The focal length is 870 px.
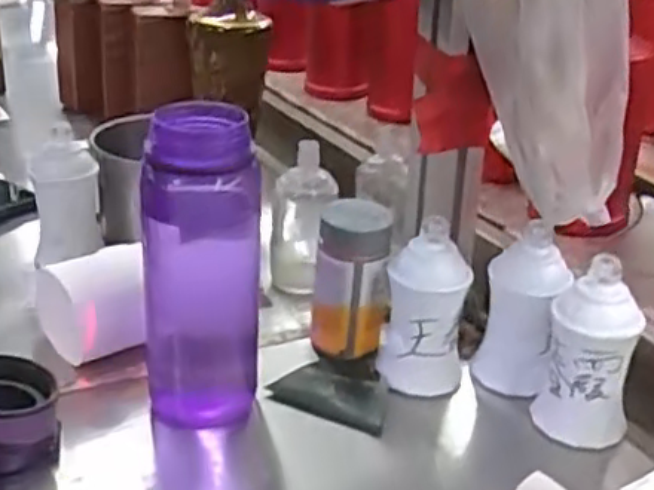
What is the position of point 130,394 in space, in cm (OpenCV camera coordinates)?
(-13.3, 10.1, 58.7)

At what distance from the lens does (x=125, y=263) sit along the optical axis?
0.62m

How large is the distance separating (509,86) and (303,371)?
0.24 metres

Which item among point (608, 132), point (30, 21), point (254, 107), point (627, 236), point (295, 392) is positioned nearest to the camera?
point (608, 132)

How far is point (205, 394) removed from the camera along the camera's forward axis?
0.56 metres

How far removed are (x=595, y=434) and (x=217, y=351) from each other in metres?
0.26

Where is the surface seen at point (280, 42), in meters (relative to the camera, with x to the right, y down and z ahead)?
(-0.061, -0.266, 1.136)

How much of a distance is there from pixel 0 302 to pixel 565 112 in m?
0.55

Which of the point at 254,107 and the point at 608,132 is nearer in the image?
the point at 608,132

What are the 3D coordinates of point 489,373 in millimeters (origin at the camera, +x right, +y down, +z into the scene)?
(116, 91, 617)

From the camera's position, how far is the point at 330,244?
0.61m

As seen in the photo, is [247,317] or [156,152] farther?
[247,317]

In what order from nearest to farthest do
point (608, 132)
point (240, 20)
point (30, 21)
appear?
point (608, 132), point (240, 20), point (30, 21)

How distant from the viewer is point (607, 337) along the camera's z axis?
0.52 meters

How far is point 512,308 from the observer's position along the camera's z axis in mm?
596

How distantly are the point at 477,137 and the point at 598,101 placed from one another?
0.457 feet

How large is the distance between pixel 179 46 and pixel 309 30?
185mm

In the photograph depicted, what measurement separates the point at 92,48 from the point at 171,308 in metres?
0.63

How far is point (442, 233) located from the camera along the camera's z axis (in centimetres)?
57.1

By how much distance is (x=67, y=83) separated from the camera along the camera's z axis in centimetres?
125.8

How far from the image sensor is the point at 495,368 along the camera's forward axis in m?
0.61

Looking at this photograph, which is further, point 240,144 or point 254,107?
point 254,107

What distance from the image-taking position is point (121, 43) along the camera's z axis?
1.08 m
